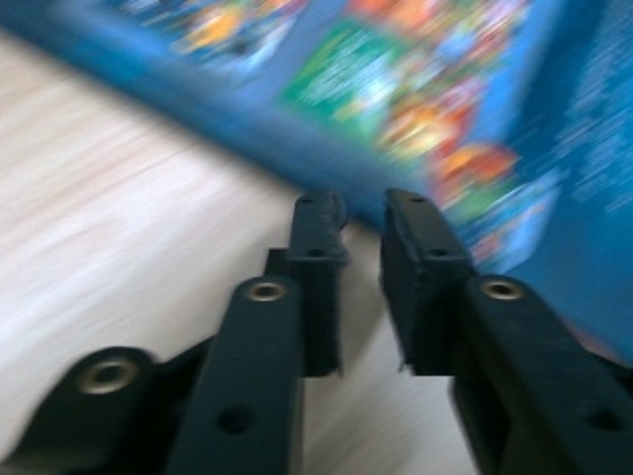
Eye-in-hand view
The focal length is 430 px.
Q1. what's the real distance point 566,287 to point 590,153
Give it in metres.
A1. 0.051

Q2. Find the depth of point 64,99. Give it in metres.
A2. 0.127

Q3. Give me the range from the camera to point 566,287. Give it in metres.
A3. 0.104

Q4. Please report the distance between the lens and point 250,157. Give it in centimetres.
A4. 12.6

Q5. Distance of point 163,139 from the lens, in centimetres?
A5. 12.6

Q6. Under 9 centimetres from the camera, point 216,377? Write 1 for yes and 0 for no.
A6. 1

